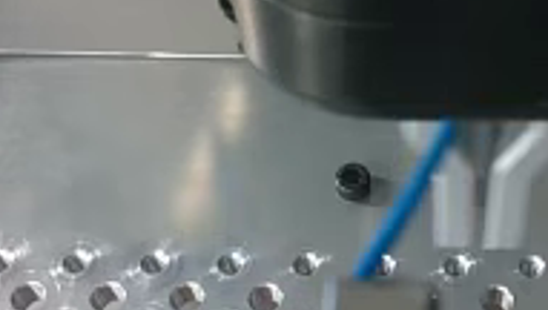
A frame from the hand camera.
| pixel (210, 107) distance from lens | 0.264 m. |
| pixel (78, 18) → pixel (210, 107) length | 0.057 m. |
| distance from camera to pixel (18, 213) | 0.251 m. |
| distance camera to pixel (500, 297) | 0.221 m. |
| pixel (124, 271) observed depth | 0.237 m. |
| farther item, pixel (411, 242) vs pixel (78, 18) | Pixel (78, 18). |
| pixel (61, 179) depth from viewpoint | 0.256 m. |
